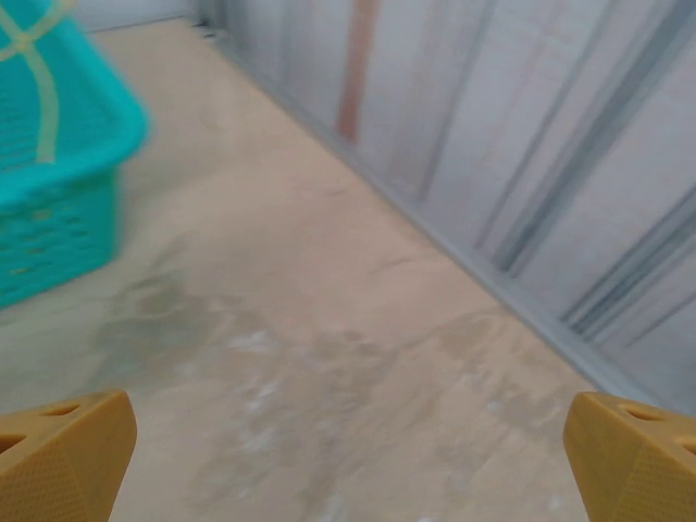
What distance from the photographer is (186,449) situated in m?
0.214

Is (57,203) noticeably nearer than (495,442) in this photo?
Yes

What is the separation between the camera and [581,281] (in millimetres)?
322

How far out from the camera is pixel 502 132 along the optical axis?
0.321 metres

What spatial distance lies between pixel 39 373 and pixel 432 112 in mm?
332

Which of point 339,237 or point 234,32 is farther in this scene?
point 234,32

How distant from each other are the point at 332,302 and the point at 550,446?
0.498ft

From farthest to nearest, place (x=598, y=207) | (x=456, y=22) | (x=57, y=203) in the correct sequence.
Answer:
(x=456, y=22) → (x=598, y=207) → (x=57, y=203)

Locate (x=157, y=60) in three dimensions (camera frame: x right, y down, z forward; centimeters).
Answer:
(-19.6, -20.7, 44.3)

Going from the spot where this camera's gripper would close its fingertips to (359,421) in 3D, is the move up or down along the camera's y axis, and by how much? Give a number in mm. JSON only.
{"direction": "down", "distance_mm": 56}

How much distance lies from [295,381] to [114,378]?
0.098 meters

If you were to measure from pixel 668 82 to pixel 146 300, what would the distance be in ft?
1.066

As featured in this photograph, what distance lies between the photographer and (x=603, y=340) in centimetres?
32.8

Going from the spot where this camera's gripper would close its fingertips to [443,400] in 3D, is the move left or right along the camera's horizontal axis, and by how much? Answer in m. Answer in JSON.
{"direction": "right", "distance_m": 0.056}

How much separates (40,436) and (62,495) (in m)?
0.012

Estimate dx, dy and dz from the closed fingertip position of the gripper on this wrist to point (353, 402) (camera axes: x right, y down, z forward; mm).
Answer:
(4, 47, 147)

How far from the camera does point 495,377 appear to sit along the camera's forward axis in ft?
0.858

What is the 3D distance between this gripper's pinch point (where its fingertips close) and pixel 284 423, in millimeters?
149

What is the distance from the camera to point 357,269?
0.989ft

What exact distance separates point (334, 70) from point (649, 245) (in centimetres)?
32.4

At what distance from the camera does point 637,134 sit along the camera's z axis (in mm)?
253

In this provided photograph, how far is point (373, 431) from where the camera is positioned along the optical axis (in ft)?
0.762

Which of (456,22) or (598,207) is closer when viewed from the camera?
(598,207)

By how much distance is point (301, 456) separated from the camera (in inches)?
8.64

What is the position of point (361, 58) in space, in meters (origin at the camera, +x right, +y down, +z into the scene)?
(0.015, -0.189, 0.403)

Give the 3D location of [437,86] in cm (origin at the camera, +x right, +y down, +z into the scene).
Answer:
(7.6, -14.1, 35.0)

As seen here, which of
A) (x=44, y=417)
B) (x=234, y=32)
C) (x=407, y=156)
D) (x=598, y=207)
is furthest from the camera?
(x=234, y=32)
